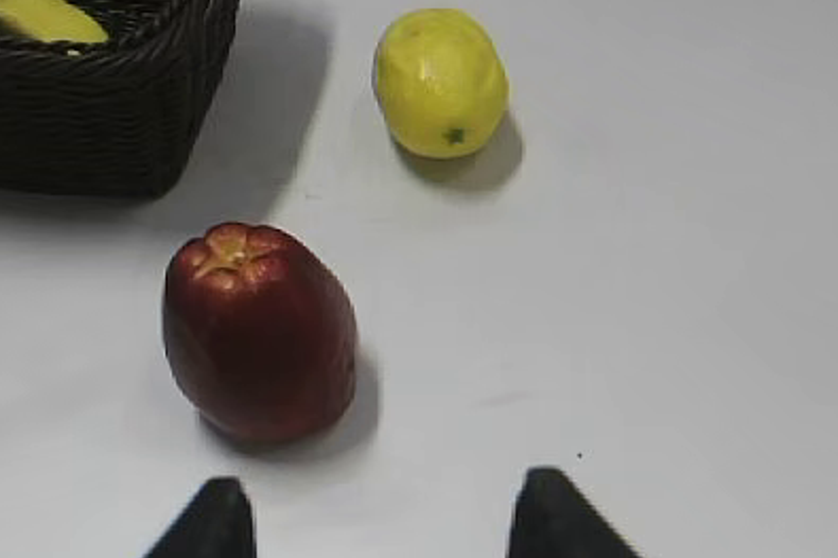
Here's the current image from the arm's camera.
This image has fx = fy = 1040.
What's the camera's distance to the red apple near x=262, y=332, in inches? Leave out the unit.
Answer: 14.5
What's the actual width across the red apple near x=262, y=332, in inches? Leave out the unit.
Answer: 2.8
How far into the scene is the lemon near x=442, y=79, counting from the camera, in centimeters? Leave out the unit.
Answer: 48.1
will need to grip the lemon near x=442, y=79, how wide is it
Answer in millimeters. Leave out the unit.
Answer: 60
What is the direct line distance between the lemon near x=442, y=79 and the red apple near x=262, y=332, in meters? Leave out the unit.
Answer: 0.176
